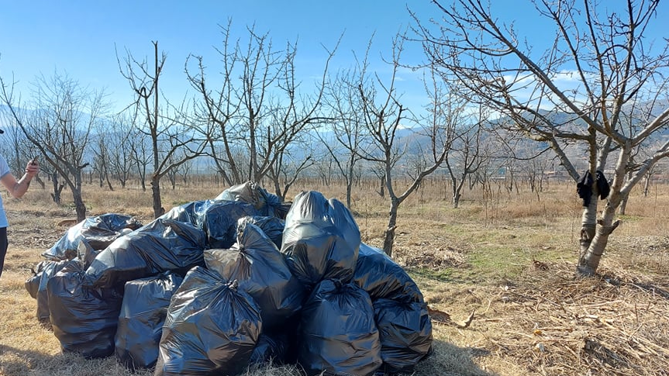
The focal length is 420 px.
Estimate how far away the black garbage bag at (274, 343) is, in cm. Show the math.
Edges: (251, 354), (294, 354)
Real size ~ 26.9 cm
Size in the image = 294 - 251 = 43 px
Distance from the camera = focal length * real size / size in the image = 420 * 26.9 / 43 = 262.7 cm
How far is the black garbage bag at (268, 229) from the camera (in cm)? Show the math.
Edges: (237, 223), (283, 233)
Real size ~ 36.7 cm
Size in the image = sqrt((283 - 237)**2 + (233 - 223)**2) = 47 px
Distance from the camera = focal length * real size / size in the image = 420 * 36.7 / 47 = 328.0 cm
